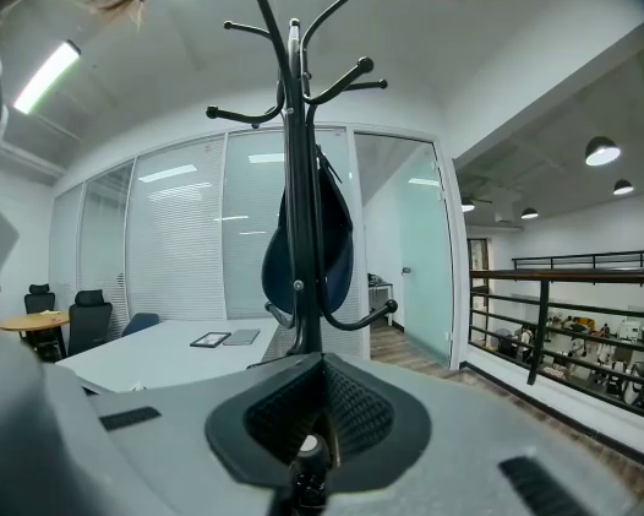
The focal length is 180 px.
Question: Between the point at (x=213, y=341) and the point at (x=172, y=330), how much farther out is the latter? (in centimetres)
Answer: about 16.3 cm

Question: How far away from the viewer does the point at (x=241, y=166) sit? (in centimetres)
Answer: about 139.8 cm

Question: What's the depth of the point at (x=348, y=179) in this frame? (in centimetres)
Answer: about 145.7 cm

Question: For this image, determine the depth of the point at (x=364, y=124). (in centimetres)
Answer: about 149.5 cm

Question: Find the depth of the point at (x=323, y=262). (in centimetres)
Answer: about 24.1 cm

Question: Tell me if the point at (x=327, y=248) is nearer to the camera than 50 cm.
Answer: yes

